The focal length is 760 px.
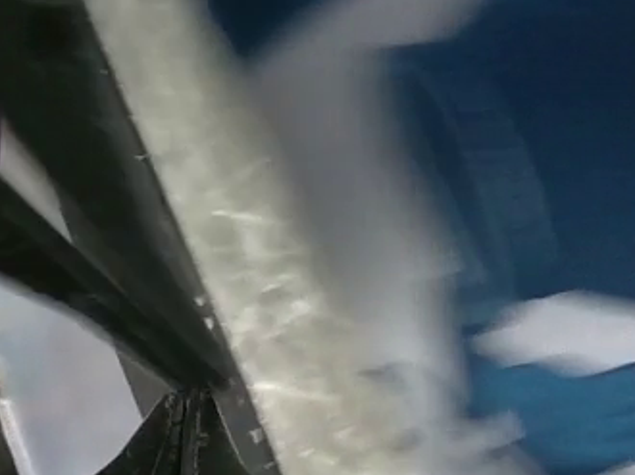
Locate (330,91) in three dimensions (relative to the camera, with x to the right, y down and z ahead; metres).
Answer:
(0.003, -0.043, 0.232)

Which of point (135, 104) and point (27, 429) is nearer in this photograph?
point (135, 104)

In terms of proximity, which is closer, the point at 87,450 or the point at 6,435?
the point at 87,450

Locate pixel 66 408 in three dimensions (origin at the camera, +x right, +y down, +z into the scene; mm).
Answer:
(-194, 132, 557)

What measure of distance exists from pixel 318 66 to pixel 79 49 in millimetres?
137

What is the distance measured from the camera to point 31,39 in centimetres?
9.7

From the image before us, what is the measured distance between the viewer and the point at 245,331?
1.002ft

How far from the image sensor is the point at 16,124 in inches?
3.99

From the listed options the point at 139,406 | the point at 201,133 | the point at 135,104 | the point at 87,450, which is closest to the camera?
the point at 201,133

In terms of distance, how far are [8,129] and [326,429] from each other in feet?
0.64

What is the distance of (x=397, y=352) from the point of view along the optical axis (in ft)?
0.76

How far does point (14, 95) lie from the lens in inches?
3.90

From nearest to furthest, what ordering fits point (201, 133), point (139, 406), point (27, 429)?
1. point (201, 133)
2. point (139, 406)
3. point (27, 429)

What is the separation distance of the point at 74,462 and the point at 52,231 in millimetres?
522

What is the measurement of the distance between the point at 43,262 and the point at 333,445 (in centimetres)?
17.9

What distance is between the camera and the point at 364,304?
0.784 ft

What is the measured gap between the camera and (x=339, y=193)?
238mm

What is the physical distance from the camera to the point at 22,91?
0.326 feet

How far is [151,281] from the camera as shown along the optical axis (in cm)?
12.6

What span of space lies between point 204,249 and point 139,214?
199 mm

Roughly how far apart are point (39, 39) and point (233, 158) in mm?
187

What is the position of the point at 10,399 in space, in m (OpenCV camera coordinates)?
(-0.317, 0.166, 0.737)

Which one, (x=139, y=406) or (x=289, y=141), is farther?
(x=139, y=406)
